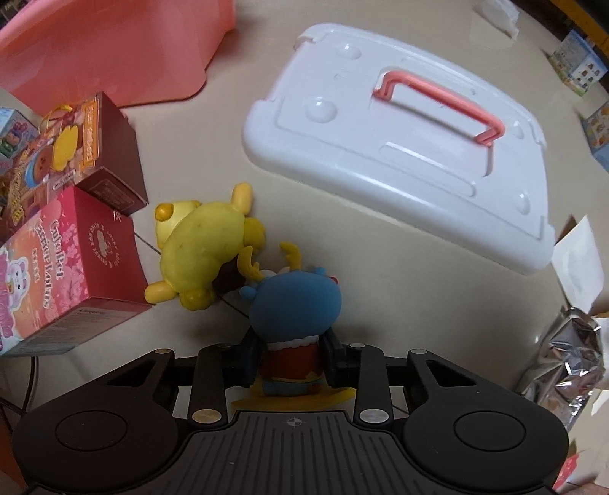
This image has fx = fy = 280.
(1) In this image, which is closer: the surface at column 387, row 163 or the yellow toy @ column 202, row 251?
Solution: The nearer one is the yellow toy @ column 202, row 251.
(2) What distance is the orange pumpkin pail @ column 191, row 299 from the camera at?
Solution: I don't see an orange pumpkin pail.
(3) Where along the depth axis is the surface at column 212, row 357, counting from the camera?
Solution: That's 88 millimetres.
